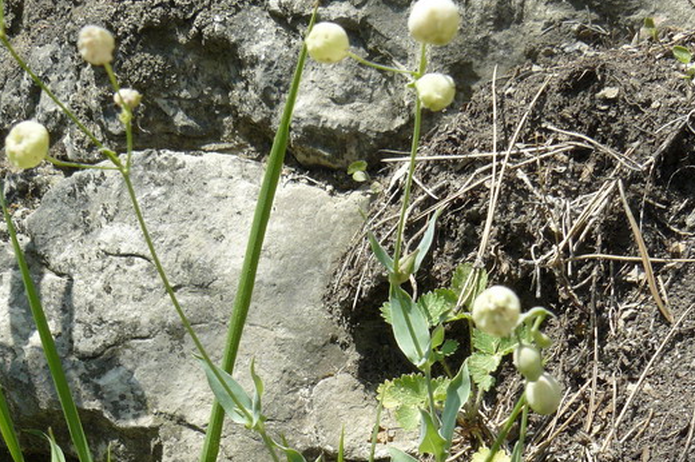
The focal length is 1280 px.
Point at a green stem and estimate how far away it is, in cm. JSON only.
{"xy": [231, 347], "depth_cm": 38.2}
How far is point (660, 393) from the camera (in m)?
0.463
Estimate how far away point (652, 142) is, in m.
0.496
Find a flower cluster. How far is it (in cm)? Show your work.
Position in the image: (421, 30)
Edge pixels: (322, 64), (457, 10)
Apparent size = sqrt((457 - 322)^2 + (64 - 10)^2) = 145 px
Actual size ≈ 3.9 cm
Distance = focal length * actual size / apparent size = 1280 * 3.9 / 145 = 34.4 cm
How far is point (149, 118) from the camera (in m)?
0.564
